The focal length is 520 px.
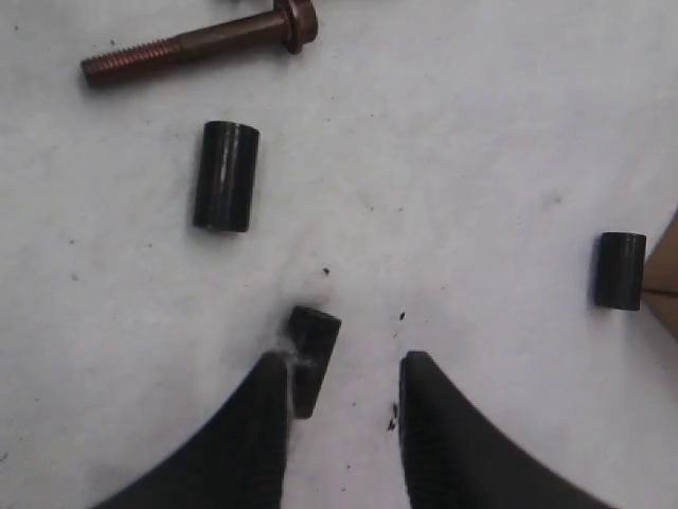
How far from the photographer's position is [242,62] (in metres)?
0.174

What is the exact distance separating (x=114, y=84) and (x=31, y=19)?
0.028 metres

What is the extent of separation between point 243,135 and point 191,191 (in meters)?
0.026

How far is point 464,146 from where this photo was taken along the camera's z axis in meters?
0.211

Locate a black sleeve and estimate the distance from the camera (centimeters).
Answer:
(315,355), 17.6 centimeters

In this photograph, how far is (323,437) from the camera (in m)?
0.194

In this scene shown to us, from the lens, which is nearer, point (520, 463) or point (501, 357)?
point (520, 463)

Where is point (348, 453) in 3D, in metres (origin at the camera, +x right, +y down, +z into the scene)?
(0.001, 0.085, 0.198)

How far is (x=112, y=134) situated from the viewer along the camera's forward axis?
16.1 cm

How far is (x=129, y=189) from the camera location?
16.3cm

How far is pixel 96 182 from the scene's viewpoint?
160 mm

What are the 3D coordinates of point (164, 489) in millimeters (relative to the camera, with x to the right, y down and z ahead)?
(-21, 30, 61)

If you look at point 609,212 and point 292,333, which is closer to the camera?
point 292,333

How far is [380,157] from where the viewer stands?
19.6 centimetres

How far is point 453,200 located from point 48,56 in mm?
149

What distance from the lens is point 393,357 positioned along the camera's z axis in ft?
0.338

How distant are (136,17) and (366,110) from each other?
82 millimetres

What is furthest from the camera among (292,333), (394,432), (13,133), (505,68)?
(505,68)
